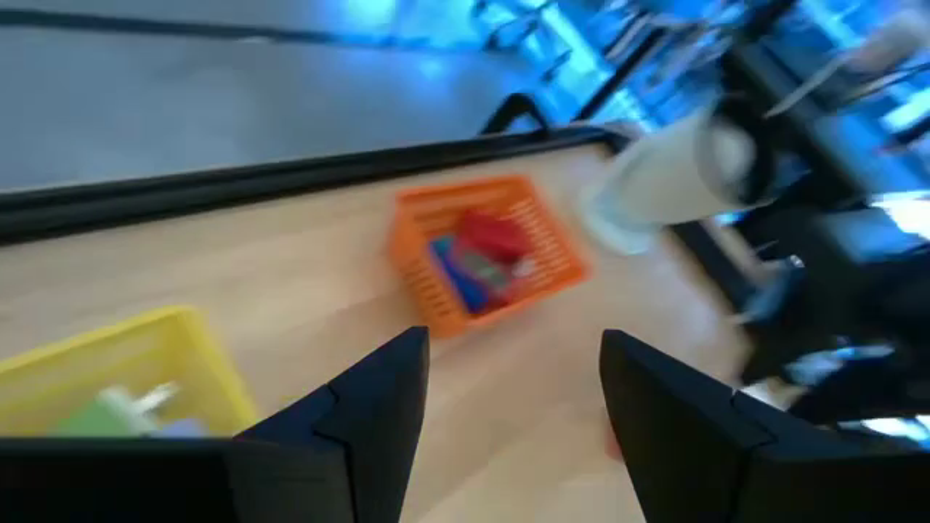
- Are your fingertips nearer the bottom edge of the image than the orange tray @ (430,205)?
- Yes
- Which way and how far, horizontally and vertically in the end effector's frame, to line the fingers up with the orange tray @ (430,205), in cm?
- Left by 4.2 centimetres, down by 2.8 centimetres
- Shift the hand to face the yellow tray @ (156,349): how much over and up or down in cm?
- Left by 15.9 centimetres, down by 5.7 centimetres
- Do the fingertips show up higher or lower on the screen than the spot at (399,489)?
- Higher
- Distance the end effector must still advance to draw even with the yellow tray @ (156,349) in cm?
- 9.7 centimetres
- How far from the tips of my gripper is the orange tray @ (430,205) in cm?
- 27.8 centimetres
